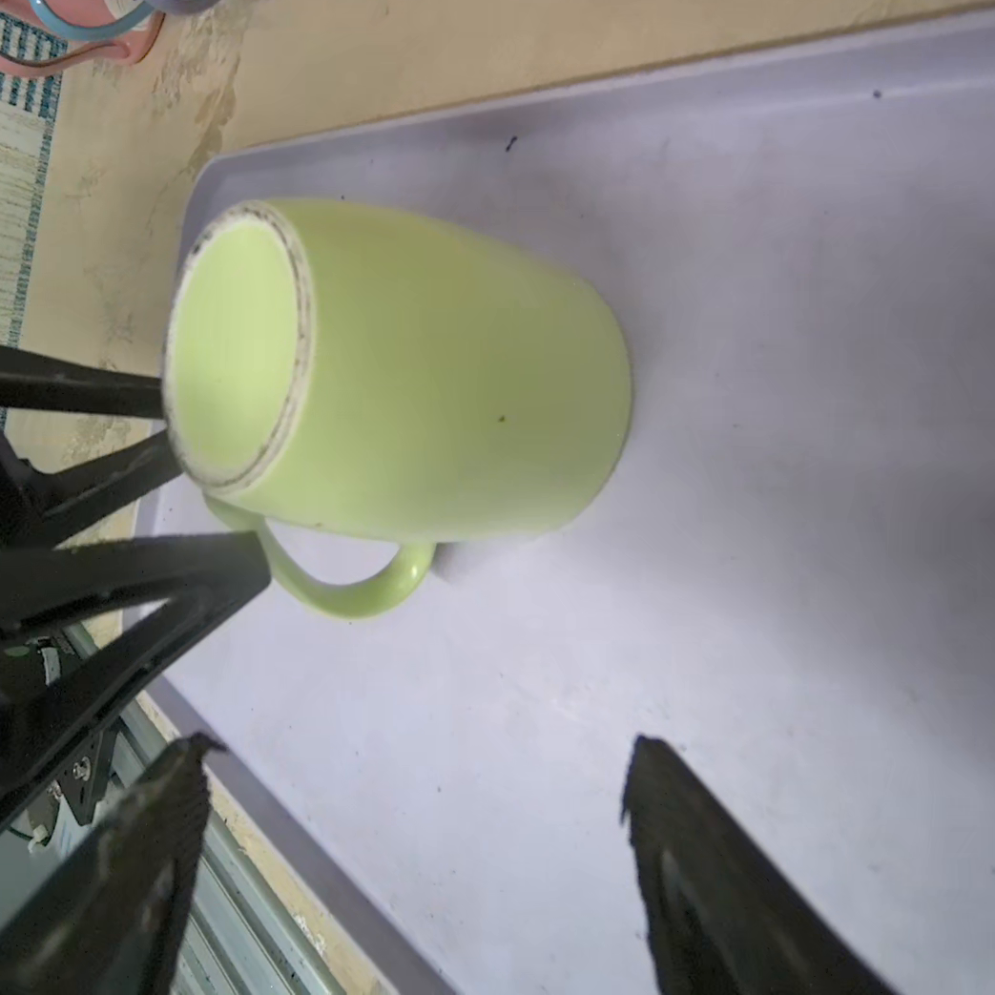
[request] Compared to the mug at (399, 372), which way vertically is the handle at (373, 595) in the image, down or up?
[reply] Down.
[request] Looking at the mug, would the handle have to come closer to the camera or go farther from it to end up there?
[reply] Closer.
[request] Based on the image, should the gripper go right or left to line up with the handle?
[reply] Left.
